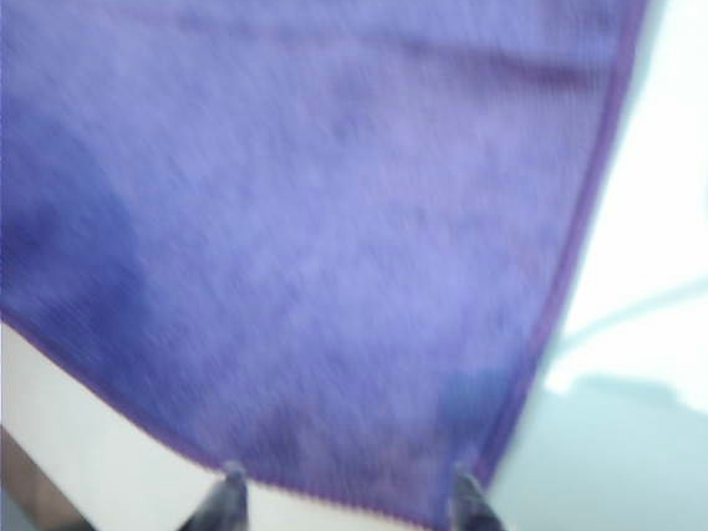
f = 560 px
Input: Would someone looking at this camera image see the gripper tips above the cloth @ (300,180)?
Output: No.
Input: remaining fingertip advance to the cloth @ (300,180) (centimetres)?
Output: Something like 11.9 centimetres.
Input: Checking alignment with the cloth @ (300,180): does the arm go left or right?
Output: Going by the photo, left.
